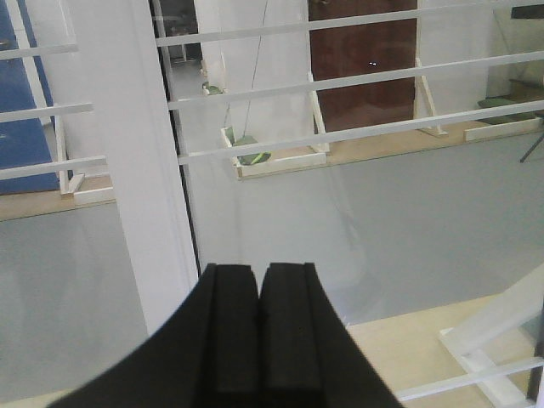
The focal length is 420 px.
depth of the surface at [111, 58]
(in centimeters) Number only. 41.3
Which one is less deep in the scene, the surface at [290, 338] or the surface at [343, 392]? surface at [290, 338]
I'd like the distance from the camera to the surface at [137, 36]. (in centimeters) Number only. 42.8
